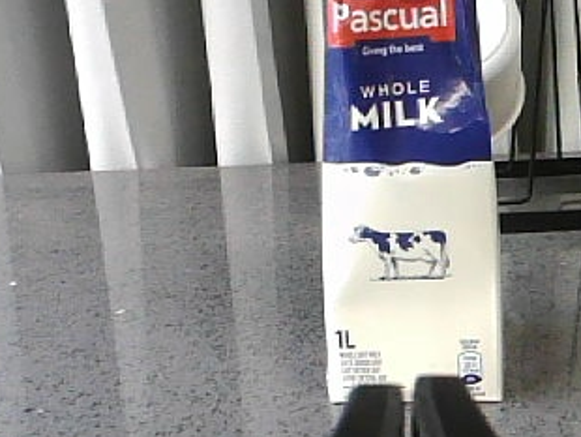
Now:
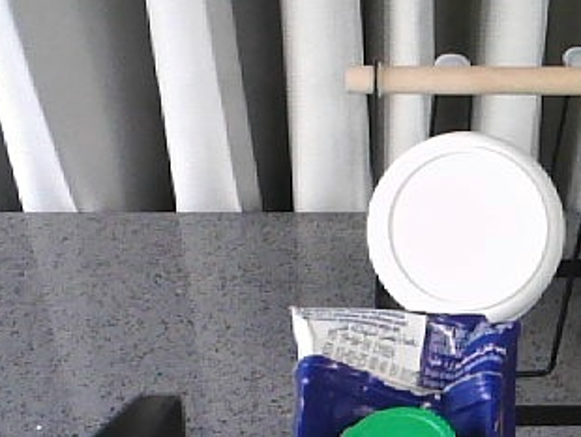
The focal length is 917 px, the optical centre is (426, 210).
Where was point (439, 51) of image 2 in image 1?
hidden
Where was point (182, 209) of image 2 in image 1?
[224, 163]
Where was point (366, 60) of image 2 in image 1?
hidden
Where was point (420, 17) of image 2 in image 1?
out of view
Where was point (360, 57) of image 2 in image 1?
hidden
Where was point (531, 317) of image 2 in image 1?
[513, 192]
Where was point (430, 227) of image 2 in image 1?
hidden
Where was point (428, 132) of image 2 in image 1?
hidden
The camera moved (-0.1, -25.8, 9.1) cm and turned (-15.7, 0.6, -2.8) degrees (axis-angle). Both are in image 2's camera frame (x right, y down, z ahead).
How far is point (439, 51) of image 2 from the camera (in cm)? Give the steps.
Match in image 1: hidden, so can't triangulate
Depth by eye ~ 58.3 cm
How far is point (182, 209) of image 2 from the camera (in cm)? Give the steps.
Match in image 1: (224, 163)
Lens distortion: small
Without the rotation = (224, 163) rotated by (15.7, -0.6, 2.8) degrees = (211, -111)
Parallax in y = -111 - 209 = -320 px
Pixels from centre = -111 - 210 = -321 px
Depth = (focal length * move down - pixels from centre * move ahead) / parallax = (917 * (-25.8) - (-321) * 9.1) / (-320) = (-23658.6 - (-2921.1)) / (-320) = -20737.5 / (-320) = 64.8 cm
